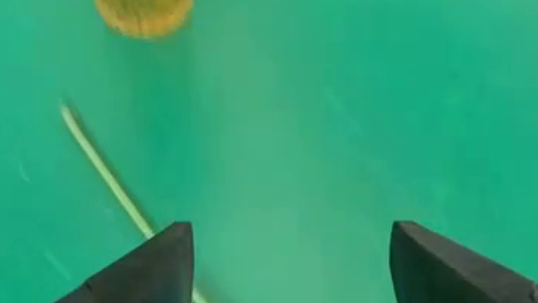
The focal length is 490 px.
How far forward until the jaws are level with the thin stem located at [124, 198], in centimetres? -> 14.8
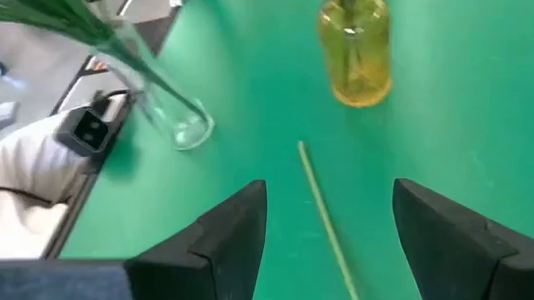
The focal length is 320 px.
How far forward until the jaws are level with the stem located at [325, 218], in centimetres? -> 13.9
